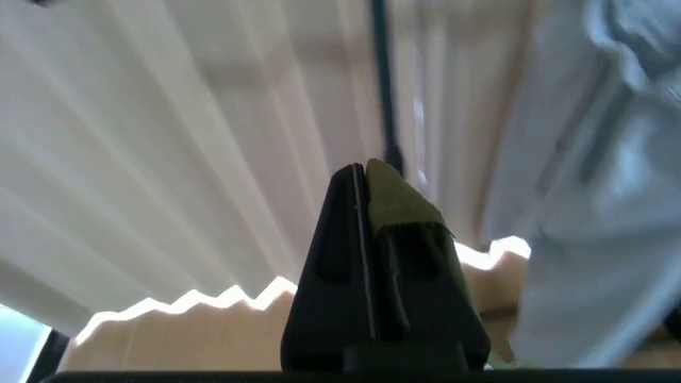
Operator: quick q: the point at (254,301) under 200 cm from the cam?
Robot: yes
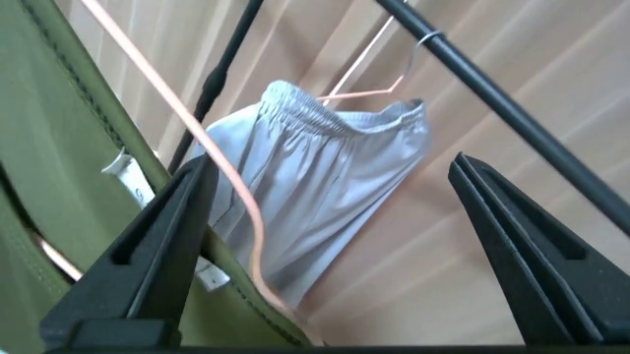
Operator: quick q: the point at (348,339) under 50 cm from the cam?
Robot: no
